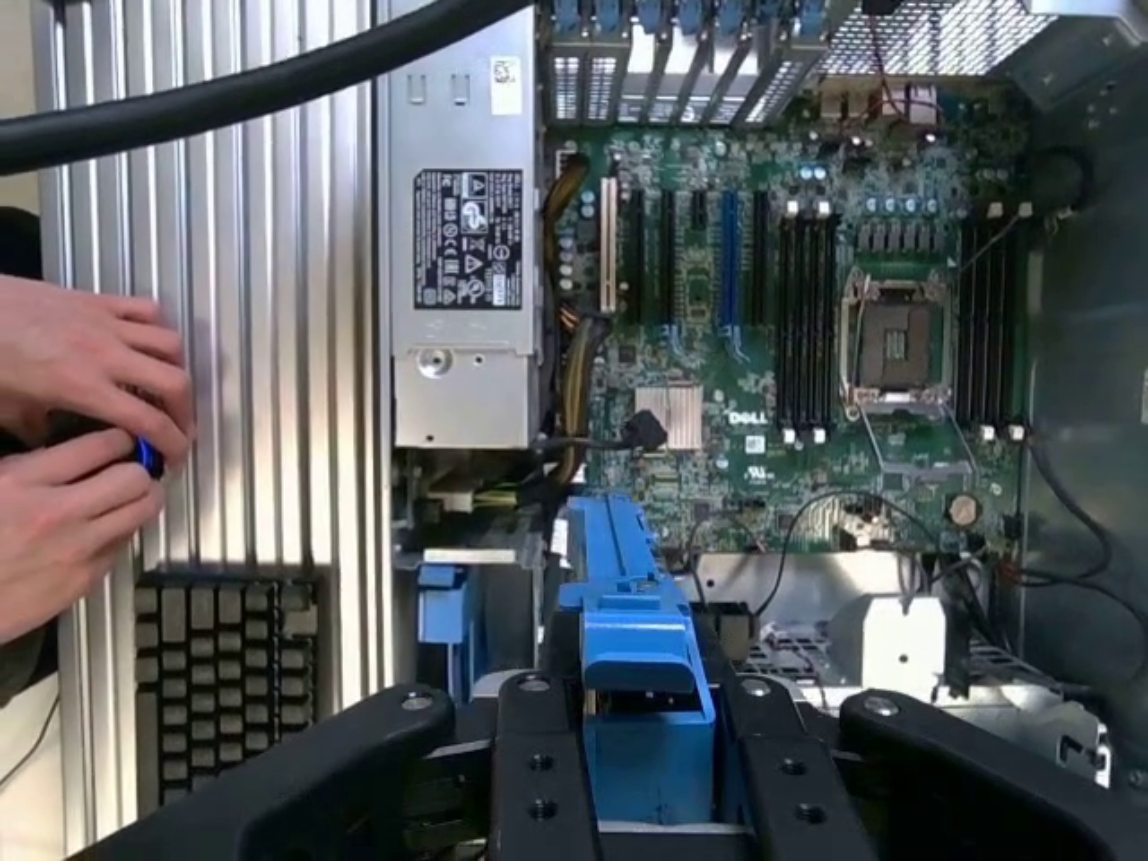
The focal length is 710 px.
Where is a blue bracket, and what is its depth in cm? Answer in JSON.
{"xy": [648, 725], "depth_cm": 10.8}
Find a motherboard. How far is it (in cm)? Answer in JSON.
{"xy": [808, 278], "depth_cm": 47.5}
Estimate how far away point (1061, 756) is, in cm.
38.5
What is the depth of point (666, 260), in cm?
46.7
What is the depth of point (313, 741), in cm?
9.1
